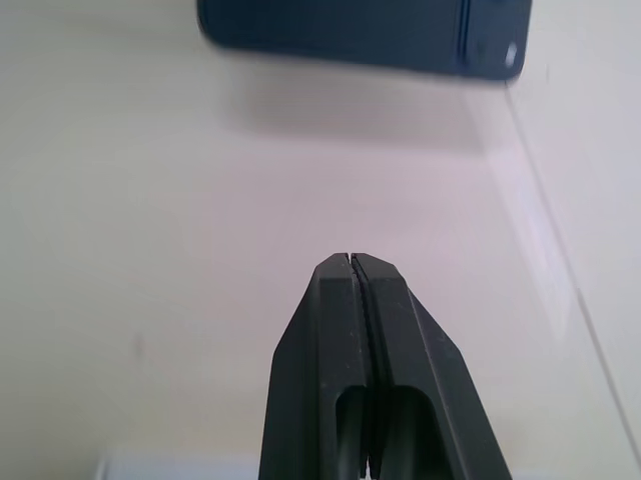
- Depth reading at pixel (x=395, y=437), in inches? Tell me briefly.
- Estimated at 2.4 inches.
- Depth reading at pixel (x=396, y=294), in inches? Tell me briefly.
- Estimated at 2.9 inches.
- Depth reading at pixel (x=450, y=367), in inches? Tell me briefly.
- Estimated at 2.5 inches.
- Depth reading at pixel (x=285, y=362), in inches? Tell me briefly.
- Estimated at 2.5 inches.
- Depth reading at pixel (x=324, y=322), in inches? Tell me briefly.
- Estimated at 2.6 inches.
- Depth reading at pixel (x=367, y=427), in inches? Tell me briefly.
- Estimated at 2.4 inches.
